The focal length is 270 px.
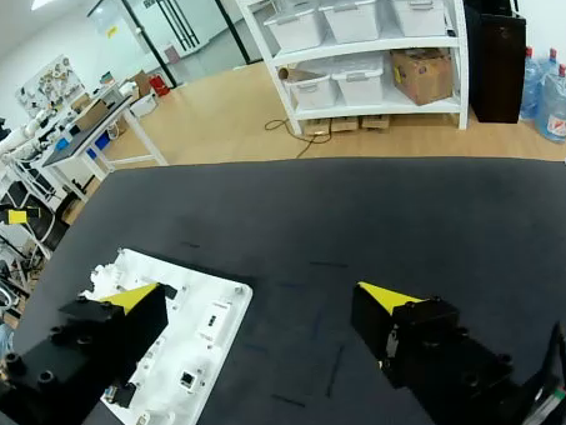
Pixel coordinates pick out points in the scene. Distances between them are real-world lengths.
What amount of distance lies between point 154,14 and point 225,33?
1019 millimetres

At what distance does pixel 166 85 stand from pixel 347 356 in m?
3.937

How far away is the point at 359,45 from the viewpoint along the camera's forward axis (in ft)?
3.379

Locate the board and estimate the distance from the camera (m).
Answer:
(204,335), 0.262 m

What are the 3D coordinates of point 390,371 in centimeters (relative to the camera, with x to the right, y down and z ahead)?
(3.7, 5.5, 7.3)

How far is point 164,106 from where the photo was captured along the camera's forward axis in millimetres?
3089

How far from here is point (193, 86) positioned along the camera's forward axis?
3.154 meters

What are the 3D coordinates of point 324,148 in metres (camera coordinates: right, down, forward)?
(0.239, -0.368, 1.480)

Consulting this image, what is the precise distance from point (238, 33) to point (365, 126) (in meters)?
2.130

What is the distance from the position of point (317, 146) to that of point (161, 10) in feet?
9.057

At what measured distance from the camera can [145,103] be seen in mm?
3012

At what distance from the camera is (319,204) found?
1.168 ft

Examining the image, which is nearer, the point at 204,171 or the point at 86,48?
the point at 204,171

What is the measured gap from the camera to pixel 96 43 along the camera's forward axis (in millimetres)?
2491

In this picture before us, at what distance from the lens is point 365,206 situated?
1.067 ft

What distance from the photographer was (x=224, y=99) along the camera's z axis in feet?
7.974

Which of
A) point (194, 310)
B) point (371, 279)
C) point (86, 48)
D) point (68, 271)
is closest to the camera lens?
point (371, 279)

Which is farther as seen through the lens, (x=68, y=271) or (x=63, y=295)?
(x=68, y=271)
